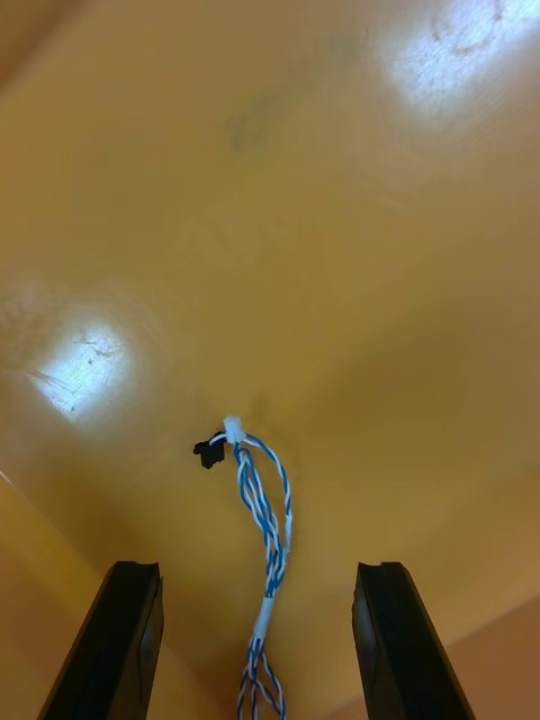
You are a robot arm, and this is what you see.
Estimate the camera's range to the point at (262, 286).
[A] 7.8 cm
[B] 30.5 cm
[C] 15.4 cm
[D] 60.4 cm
C
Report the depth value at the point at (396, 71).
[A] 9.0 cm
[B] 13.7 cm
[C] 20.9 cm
B
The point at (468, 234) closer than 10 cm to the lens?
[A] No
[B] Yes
A
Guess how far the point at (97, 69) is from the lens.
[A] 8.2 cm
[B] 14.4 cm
B
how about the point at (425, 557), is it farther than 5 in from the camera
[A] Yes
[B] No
A
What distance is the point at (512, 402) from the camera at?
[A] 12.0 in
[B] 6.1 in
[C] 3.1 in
B
